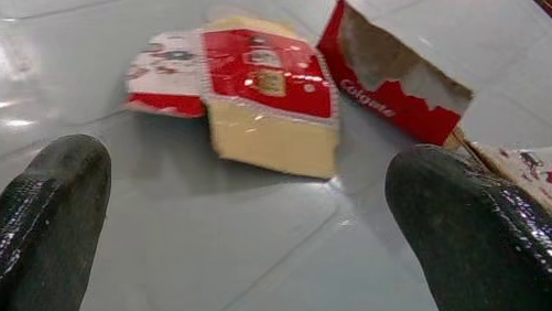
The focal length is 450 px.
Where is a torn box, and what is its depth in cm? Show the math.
Location: (394, 81)
Edge pixels: (325, 31), (455, 126)
Size in pixels = sqrt((455 - 325)**2 + (126 - 31)**2) = 161 px
Actual size ~ 10.0 cm
Distance = focal length * actual size / size in pixels = 450 * 10.0 / 161 = 28.0 cm
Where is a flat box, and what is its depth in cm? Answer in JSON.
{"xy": [257, 85], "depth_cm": 23.9}
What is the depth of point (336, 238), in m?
0.19
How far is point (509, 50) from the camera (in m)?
0.43
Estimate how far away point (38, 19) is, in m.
0.28
